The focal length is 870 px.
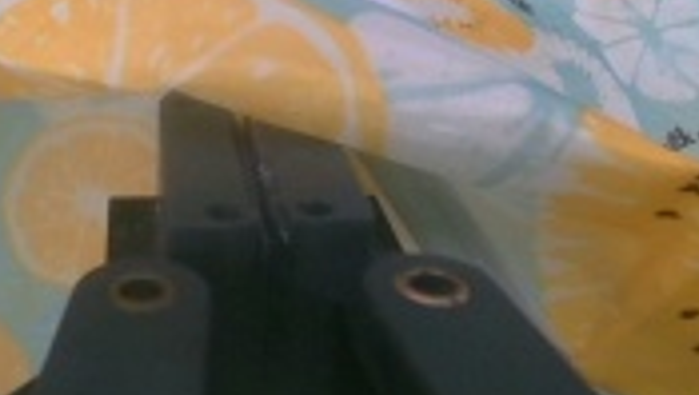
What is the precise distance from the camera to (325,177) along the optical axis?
8.8 centimetres

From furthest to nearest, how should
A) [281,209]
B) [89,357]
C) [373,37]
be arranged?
[373,37] > [281,209] > [89,357]

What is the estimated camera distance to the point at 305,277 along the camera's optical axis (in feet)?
0.262

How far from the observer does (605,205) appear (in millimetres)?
112

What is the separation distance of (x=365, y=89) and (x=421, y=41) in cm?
1.3

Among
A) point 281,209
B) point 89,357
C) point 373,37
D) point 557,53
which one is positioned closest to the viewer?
point 89,357

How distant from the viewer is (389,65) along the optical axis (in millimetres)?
102

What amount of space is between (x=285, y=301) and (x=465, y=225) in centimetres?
4.2

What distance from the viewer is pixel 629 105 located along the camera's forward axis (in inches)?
9.92

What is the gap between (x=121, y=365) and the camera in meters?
0.062

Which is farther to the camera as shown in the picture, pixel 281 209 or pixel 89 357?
pixel 281 209

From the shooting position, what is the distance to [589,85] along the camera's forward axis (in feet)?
0.829

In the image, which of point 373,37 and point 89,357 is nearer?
point 89,357

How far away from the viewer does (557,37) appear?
25.9 centimetres

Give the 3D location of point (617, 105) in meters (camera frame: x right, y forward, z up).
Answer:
(0.069, 0.251, 0.025)

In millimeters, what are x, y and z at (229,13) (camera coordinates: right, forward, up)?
(-15, 109, 23)

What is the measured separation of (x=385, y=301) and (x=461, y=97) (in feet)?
0.120

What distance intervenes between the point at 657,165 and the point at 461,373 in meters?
0.051

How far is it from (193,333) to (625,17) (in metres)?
0.225

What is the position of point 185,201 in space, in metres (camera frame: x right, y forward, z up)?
(-0.015, 0.081, 0.000)

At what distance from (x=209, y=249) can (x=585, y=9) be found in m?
0.210

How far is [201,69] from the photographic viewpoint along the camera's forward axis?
104 millimetres
